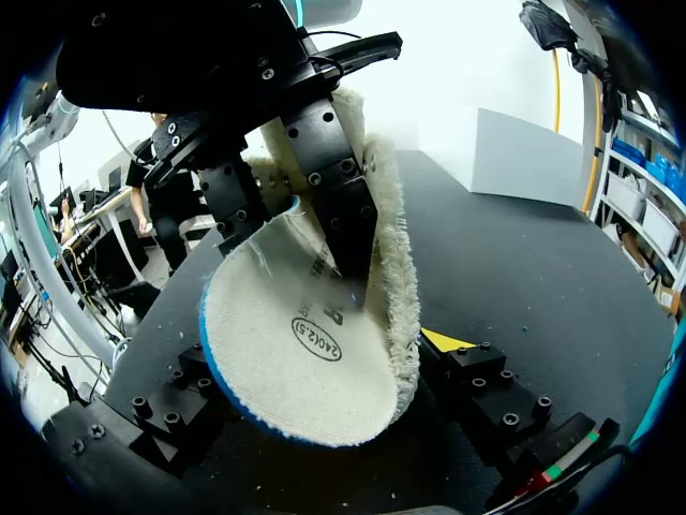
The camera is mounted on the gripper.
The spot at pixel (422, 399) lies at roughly 0.095 metres from the camera.
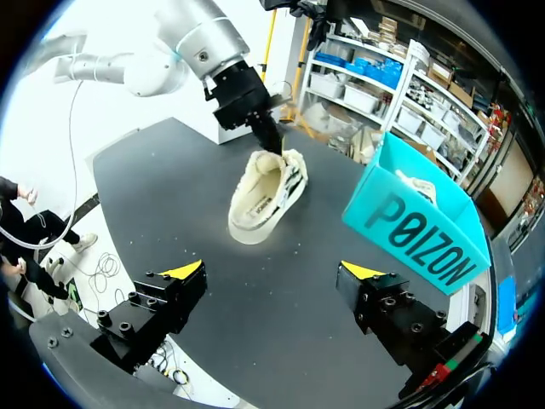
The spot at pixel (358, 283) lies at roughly 0.081 metres from the camera.
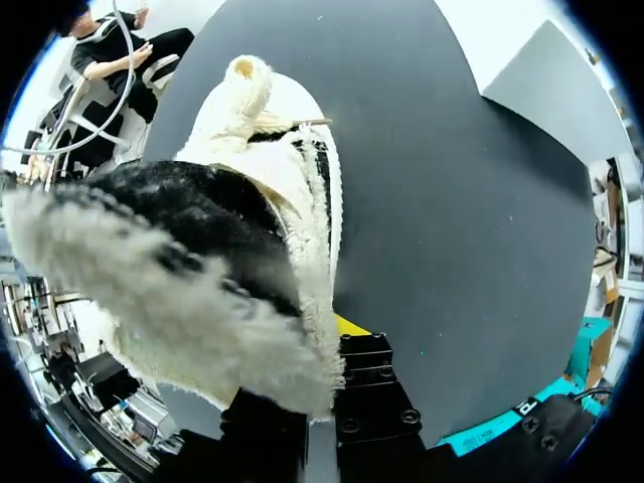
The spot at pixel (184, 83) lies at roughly 0.166 metres from the camera.
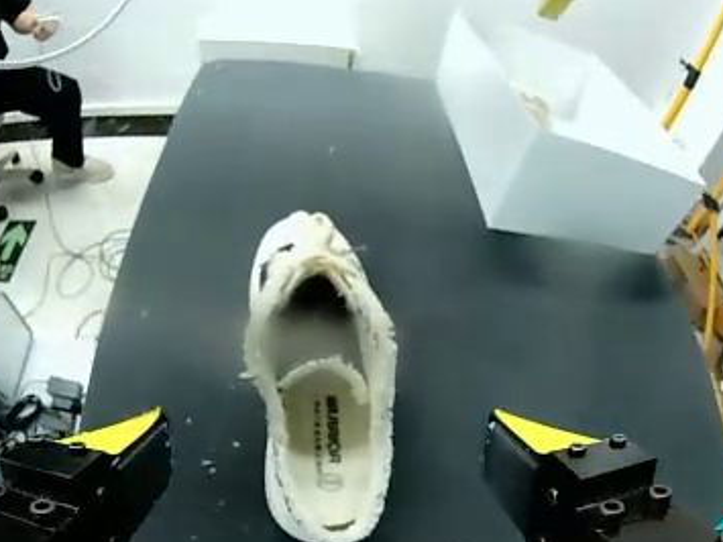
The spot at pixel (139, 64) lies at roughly 1.358 metres from the camera.
